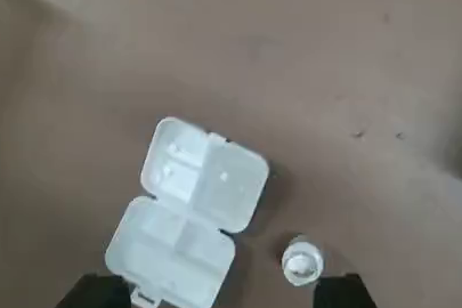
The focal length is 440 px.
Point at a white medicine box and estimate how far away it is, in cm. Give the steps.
Position in the image: (170, 246)
Edge pixels: (132, 202), (234, 243)
Size in pixels = sqrt((234 - 132)^2 + (243 - 202)^2) = 110 px
Actual size: about 10.3 cm
Distance from the camera = focal length * actual size / size in pixels = 440 * 10.3 / 110 = 41.2 cm
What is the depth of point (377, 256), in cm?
38.4
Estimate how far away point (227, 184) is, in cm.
38.6
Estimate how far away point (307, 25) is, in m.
0.393
